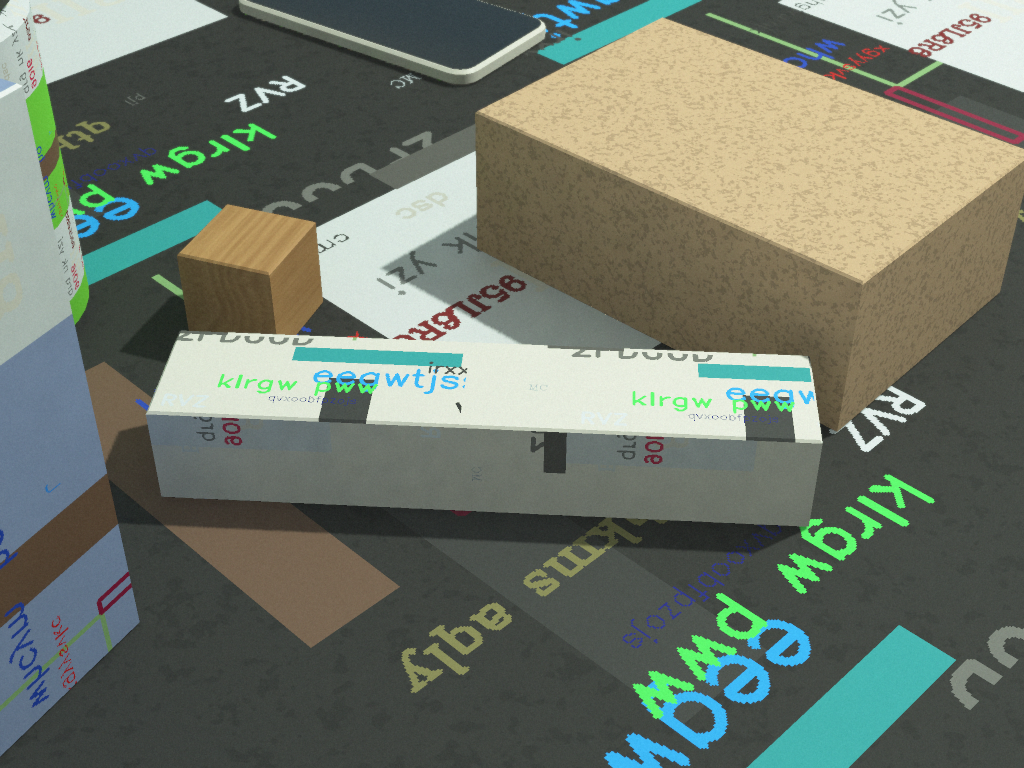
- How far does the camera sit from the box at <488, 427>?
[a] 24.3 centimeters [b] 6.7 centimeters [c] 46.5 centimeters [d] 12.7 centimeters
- c
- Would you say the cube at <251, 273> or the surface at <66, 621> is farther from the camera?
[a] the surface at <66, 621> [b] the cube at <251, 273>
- b
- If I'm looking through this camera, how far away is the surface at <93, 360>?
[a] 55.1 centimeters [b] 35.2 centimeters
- a
